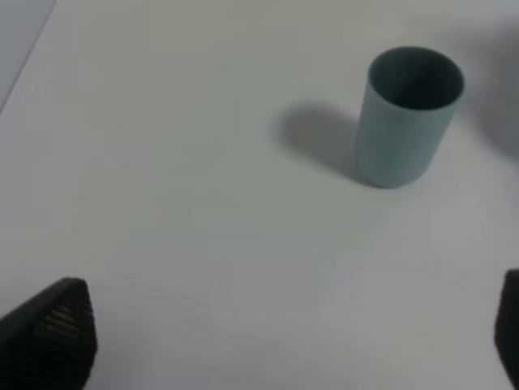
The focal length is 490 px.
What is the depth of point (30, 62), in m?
0.526
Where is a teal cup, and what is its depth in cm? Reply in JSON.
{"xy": [415, 87], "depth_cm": 38.9}
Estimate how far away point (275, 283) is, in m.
0.367
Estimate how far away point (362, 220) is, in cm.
40.0
